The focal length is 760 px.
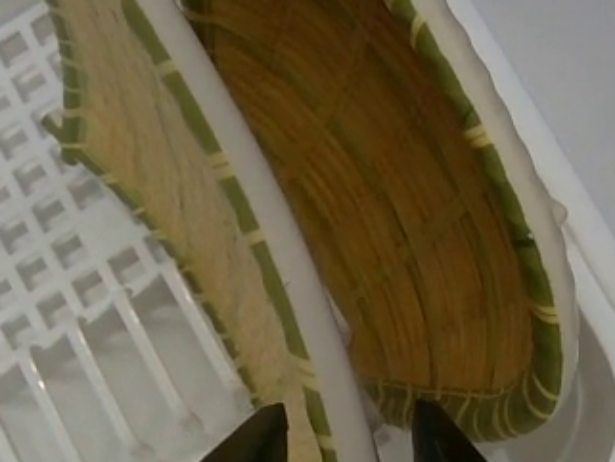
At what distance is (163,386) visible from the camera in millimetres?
332

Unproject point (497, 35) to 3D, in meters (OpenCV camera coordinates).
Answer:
(0.086, -0.087, 0.345)

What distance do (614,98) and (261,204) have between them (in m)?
0.257

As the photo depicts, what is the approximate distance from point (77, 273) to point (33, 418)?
0.068 metres

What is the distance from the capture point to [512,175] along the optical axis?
0.400ft

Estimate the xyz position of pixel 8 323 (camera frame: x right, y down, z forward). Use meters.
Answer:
(-0.135, 0.042, 0.352)

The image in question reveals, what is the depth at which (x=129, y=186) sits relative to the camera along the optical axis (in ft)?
1.079

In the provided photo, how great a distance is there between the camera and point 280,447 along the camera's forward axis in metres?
0.132

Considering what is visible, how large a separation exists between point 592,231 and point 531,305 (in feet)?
0.206

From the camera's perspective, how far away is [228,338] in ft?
1.060

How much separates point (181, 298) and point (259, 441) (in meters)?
0.222

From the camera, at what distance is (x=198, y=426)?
32.7cm

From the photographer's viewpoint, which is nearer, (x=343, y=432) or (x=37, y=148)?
(x=343, y=432)

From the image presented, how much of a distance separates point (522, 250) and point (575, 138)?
0.740 ft

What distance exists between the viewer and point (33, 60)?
37.2 centimetres

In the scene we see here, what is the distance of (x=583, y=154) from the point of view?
328mm

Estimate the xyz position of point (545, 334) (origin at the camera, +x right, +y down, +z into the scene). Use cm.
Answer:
(4.2, 1.8, 13.0)

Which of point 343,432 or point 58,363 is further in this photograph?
point 58,363

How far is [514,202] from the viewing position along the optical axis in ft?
0.401
